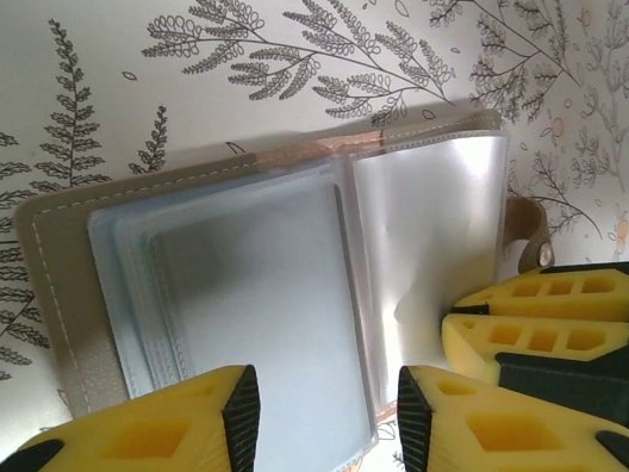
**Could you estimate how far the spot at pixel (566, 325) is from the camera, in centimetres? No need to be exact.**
Roughly 14 centimetres.

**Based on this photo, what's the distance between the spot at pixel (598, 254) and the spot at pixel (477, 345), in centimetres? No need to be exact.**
Roughly 15 centimetres.

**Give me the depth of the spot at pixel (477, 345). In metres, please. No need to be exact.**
Looks like 0.15 metres.

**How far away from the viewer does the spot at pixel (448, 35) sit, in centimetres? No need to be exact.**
Maybe 16 centimetres.

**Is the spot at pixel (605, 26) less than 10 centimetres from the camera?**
no

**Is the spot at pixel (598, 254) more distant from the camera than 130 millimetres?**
yes

